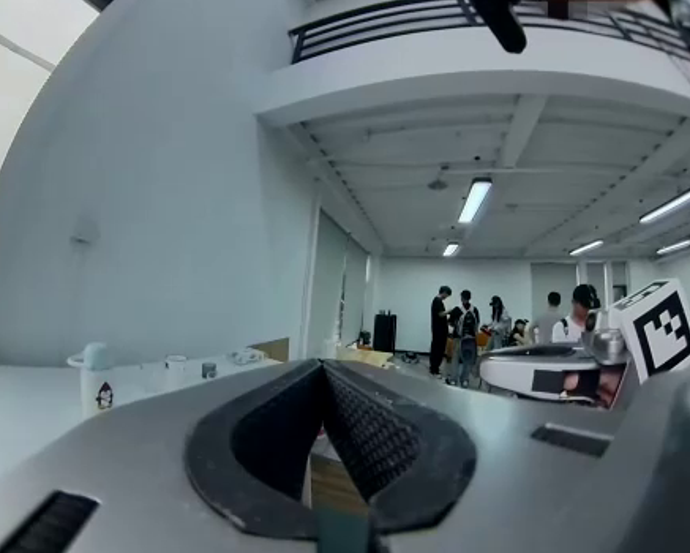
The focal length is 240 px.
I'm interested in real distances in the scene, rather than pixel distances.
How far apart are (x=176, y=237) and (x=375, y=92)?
1.442 meters

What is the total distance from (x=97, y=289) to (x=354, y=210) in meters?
3.215

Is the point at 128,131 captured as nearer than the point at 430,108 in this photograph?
Yes

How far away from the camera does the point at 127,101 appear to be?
595mm

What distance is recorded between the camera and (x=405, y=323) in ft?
17.471

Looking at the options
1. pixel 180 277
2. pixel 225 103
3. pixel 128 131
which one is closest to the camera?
pixel 128 131

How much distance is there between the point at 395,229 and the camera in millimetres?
4557

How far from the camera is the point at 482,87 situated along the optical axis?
42.94 inches

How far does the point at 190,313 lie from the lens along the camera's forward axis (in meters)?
1.084

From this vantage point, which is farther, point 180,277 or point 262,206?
point 262,206

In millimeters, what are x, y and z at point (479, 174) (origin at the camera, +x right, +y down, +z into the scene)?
(1529, -1094, 2376)

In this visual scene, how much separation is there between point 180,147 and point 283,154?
1038mm

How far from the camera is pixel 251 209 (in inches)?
59.04

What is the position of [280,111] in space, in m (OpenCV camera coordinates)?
(-0.444, -1.184, 1.421)

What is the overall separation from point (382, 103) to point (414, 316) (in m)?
4.633

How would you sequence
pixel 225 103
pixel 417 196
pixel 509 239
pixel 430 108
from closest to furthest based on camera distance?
pixel 225 103
pixel 430 108
pixel 417 196
pixel 509 239

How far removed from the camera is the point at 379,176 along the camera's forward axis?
2.720 meters

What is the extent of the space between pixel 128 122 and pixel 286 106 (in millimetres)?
1057

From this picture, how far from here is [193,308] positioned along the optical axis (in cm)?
110.1

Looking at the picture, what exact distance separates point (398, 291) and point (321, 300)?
268.8 cm

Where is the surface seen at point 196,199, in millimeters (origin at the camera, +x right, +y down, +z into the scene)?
(-779, -394, 1063)

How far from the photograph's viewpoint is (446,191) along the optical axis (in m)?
2.945

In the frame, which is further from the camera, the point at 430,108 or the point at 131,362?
the point at 430,108
